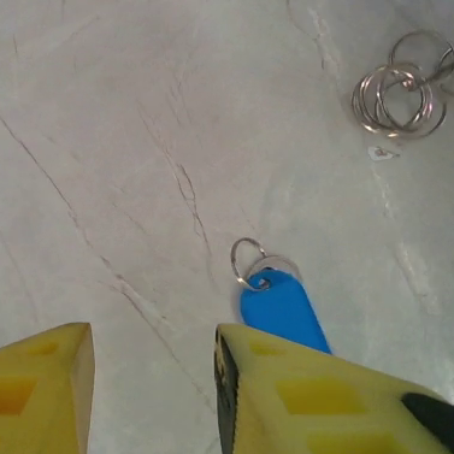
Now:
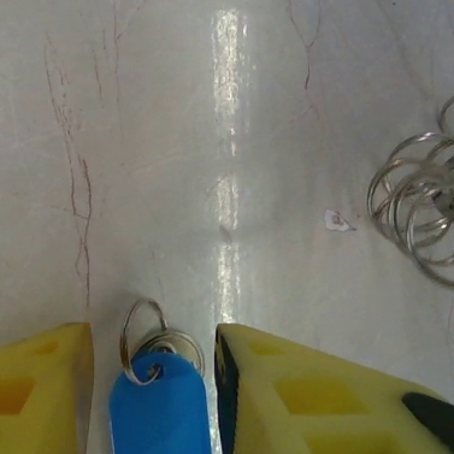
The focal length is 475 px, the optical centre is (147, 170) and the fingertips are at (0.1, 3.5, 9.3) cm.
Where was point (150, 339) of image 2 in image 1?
[255, 263]
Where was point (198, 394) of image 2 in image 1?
[299, 292]
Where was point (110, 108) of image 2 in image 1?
[187, 129]
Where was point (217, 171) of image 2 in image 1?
[273, 146]
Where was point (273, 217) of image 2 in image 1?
[326, 164]
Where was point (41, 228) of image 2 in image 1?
[167, 212]
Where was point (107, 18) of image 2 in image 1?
[169, 76]
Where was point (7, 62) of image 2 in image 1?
[119, 123]
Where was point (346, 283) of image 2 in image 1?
[403, 196]
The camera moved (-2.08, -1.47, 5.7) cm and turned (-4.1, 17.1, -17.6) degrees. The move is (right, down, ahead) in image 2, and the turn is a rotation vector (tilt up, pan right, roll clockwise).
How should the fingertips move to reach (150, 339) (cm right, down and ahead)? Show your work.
In image 1: (255, 263)
Lens distortion: small
Without the rotation = (255, 263) rotated by (4.1, -17.1, 17.6) degrees = (86, 233)
Parallax in y = 233 − 339 = -106 px
Pixels from centre = 233 − 170 = 63 px
Depth = (focal length × move down − pixels from centre × move ahead) ÷ parallax = (475 × (-1.47) − 63 × 5.7) ÷ (-106) = (-698.25 − 359.1) ÷ (-106) = -1057.35 ÷ (-106) = 10.0 cm
Right of the camera = (x − centre x) × depth ÷ focal length = (150 − 147) × 10.0 ÷ 475 = 0.1 cm
Down from the camera = (y − centre y) × depth ÷ focal length = (339 − 170) × 10.0 ÷ 475 = 3.6 cm
Offset = (right, down, depth) − fingertips = (0.1, 3.6, 10.0) − (0.1, 3.5, 9.3) = (0.0, 0.1, 0.7) cm
Between the fingers? maybe
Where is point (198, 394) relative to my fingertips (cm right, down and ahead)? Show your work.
In image 1: (299, 292)
Lens distortion: small
Without the rotation = (299, 292) rotated by (4.1, -17.1, 17.6) degrees = (117, 270)
Parallax in y = 270 − 394 = -124 px
Pixels from centre = 270 − 170 = 100 px
Depth = (focal length × move down − pixels from centre × move ahead) ÷ parallax = (475 × (-1.47) − 100 × 5.7) ÷ (-124) = (-698.25 − 570) ÷ (-124) = -1268.25 ÷ (-124) = 10.2 cm
Right of the camera = (x − centre x) × depth ÷ focal length = (198 − 147) × 10.2 ÷ 475 = 1.1 cm
Down from the camera = (y − centre y) × depth ÷ focal length = (394 − 170) × 10.2 ÷ 475 = 4.8 cm
Offset = (right, down, depth) − fingertips = (1.1, 4.8, 10.2) − (0.1, 3.5, 9.3) = (1.0, 1.3, 0.9) cm
Between the fingers? maybe
